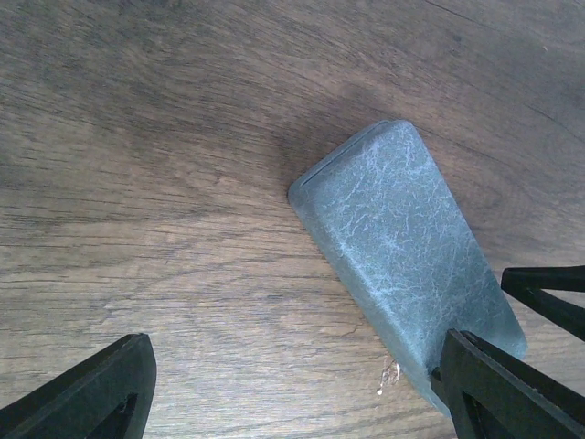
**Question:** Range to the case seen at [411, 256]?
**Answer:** around 16.9 cm

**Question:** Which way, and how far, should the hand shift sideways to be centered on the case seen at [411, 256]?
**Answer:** right 5.4 cm

